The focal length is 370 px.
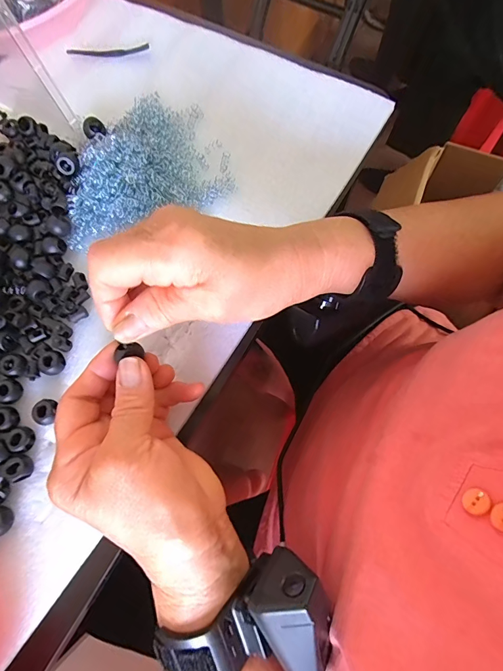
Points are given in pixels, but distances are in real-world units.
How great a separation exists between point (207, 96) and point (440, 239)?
0.250 metres

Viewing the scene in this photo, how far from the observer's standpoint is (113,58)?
1.215 ft

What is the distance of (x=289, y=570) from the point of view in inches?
7.27

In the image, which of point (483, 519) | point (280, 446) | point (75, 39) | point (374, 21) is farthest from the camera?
point (374, 21)

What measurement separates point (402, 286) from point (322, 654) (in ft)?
0.761

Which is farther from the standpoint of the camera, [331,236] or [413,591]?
[331,236]

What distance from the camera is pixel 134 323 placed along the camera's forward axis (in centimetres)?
20.7

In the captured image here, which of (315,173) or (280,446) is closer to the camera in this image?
(315,173)

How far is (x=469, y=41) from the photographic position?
0.639m

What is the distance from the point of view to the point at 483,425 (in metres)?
0.192

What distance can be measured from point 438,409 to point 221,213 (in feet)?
0.730

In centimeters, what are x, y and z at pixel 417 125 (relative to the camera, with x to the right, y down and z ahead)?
(53.9, -67.9, 118.9)

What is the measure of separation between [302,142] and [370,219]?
5.60 inches

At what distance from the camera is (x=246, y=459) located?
0.994 meters

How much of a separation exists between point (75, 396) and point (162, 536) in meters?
0.093

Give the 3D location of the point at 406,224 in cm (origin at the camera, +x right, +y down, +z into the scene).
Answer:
(10.8, -7.7, 25.4)

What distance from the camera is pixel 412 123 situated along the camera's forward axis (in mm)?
1186

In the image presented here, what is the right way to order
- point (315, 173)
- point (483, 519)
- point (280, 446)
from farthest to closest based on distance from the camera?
point (280, 446) → point (315, 173) → point (483, 519)

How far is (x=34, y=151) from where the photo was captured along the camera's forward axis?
0.318 m

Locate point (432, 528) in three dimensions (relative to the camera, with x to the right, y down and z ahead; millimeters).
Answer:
(90, 96, 182)

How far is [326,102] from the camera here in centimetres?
33.2

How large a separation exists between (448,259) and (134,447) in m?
0.241

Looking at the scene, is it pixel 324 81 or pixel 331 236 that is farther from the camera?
pixel 324 81
